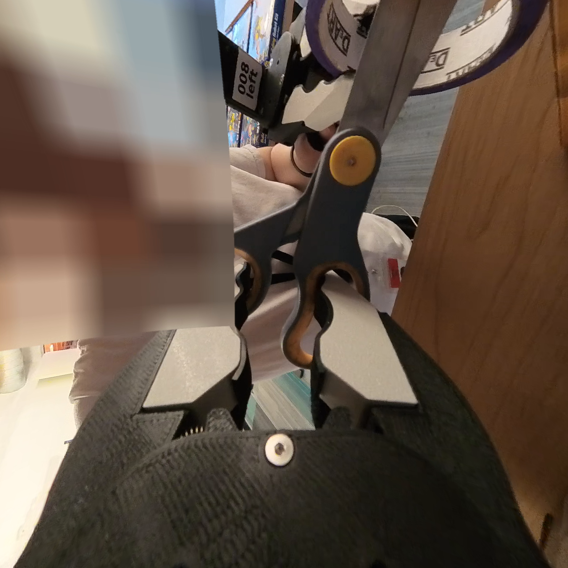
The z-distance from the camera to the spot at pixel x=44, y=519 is 0.044 m.
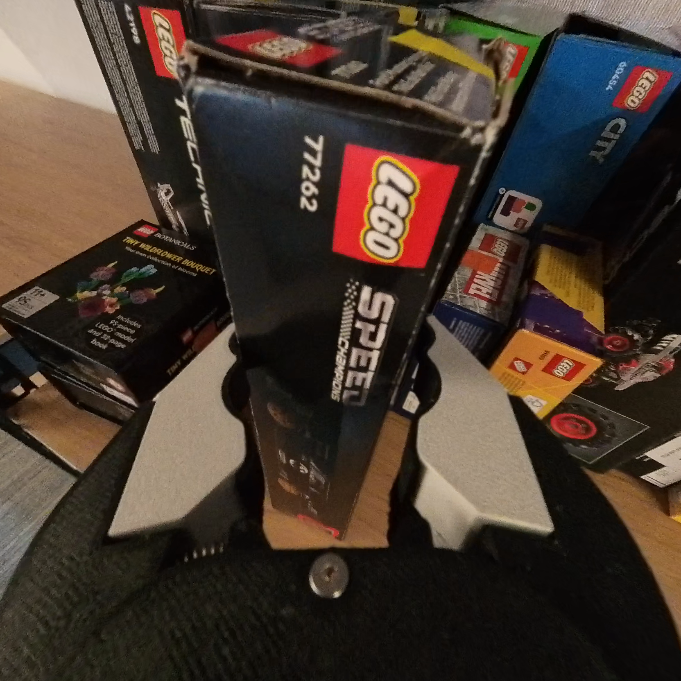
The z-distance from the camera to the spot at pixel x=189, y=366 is 0.100 m.
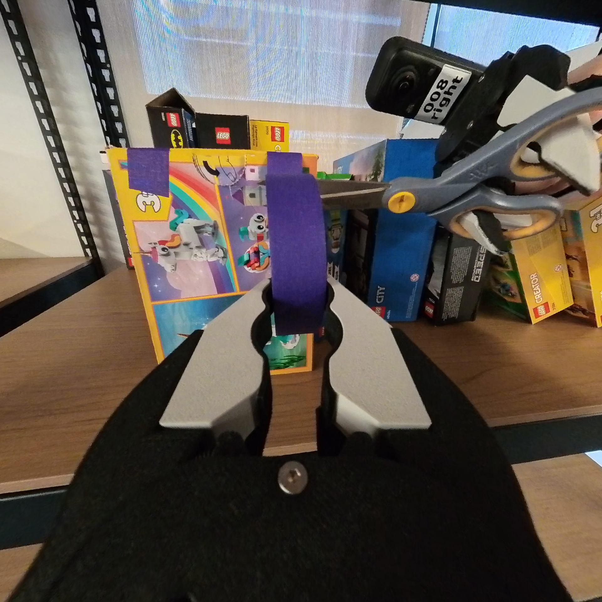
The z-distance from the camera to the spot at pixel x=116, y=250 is 0.662 m.
